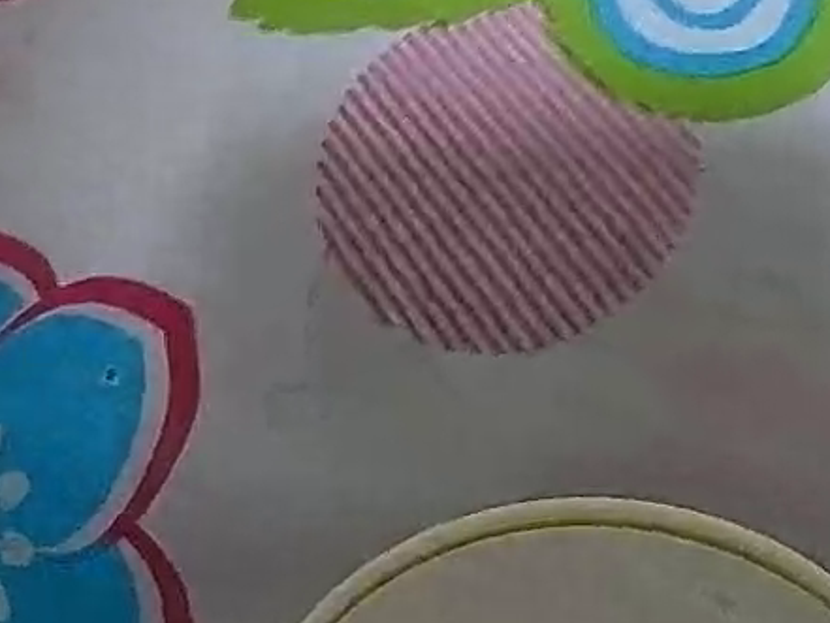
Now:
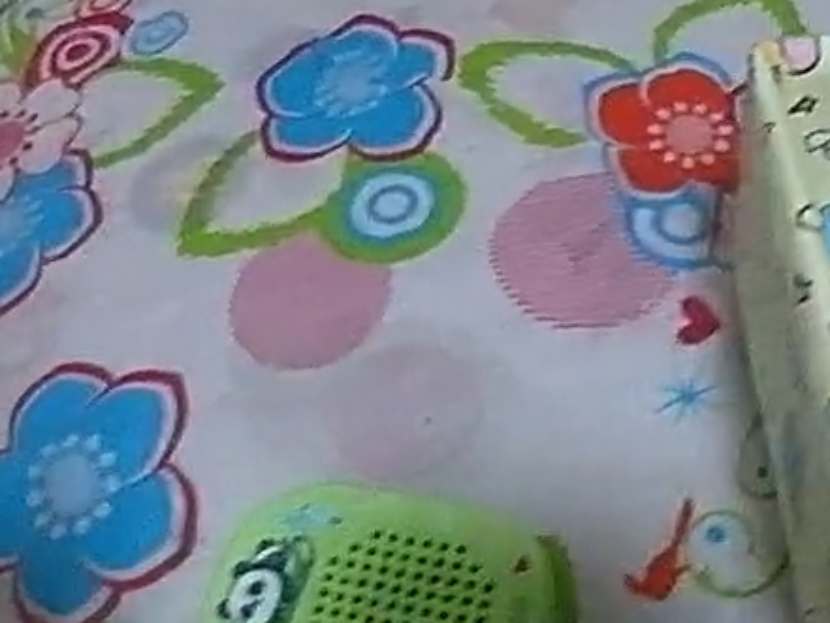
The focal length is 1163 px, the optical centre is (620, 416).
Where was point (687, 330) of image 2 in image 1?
out of view
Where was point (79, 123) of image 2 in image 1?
out of view
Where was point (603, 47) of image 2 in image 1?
out of view
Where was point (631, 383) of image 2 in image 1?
out of view
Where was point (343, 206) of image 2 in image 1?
out of view
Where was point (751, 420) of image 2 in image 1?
out of view
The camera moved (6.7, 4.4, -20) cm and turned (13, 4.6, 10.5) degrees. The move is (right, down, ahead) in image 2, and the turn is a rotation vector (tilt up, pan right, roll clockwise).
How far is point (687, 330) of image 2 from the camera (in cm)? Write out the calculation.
Match in image 1: out of view, so can't triangulate
Estimated depth ≈ 35.0 cm
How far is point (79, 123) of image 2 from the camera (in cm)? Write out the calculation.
Match in image 1: out of view, so can't triangulate
Estimated depth ≈ 41.9 cm
